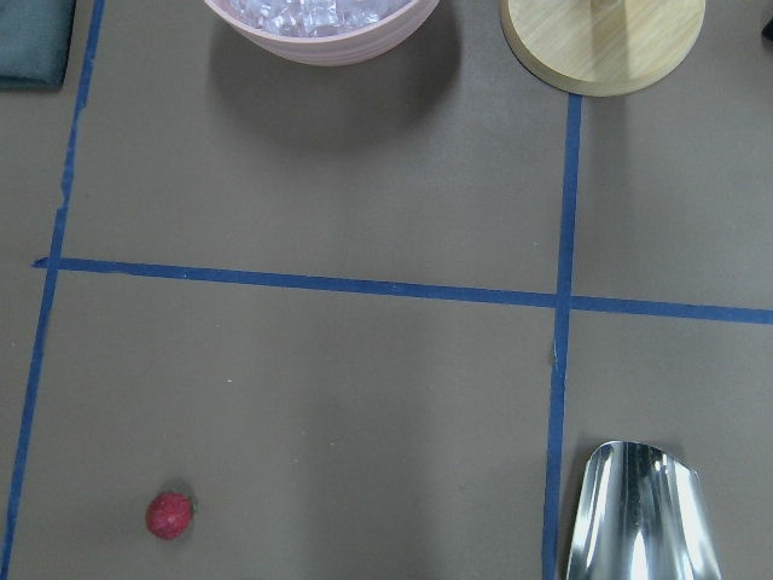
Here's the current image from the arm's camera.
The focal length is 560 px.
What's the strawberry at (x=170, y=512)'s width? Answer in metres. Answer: Around 0.03 m.
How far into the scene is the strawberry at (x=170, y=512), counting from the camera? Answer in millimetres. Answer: Around 389 mm.
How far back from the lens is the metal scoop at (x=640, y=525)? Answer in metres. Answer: Around 0.36 m.
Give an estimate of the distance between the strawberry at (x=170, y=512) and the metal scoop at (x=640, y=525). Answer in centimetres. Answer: Around 32 cm.
